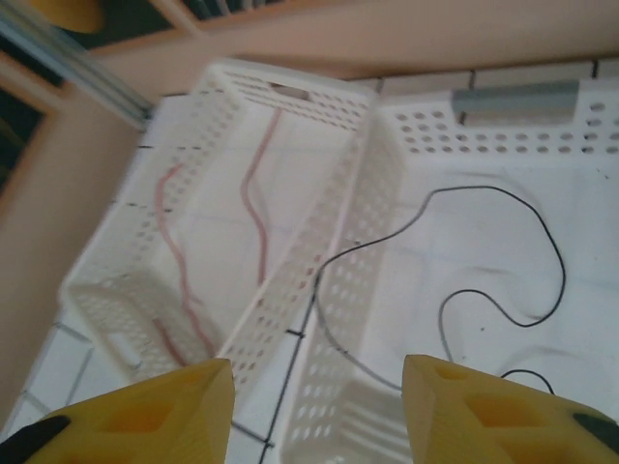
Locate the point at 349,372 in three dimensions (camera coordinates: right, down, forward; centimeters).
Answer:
(3.4, 11.5, 32.2)

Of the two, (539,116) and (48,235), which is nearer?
(539,116)

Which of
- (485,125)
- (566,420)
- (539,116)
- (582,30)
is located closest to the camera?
(566,420)

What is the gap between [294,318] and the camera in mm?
373

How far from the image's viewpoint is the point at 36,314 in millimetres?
595

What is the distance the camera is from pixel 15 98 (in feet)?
1.810

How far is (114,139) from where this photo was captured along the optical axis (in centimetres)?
67.4

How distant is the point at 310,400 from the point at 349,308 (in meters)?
0.077

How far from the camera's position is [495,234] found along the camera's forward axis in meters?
0.311

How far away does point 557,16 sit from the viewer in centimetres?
31.3

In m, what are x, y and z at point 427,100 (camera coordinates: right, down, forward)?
(0.091, -0.105, 0.295)

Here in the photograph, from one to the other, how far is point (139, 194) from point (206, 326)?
0.179 metres

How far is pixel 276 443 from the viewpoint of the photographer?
0.832ft

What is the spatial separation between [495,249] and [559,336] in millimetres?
77

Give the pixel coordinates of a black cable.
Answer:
(454, 189)

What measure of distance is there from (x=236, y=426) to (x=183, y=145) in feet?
1.075

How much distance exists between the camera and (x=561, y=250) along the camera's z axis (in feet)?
0.935

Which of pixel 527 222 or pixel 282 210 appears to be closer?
pixel 527 222
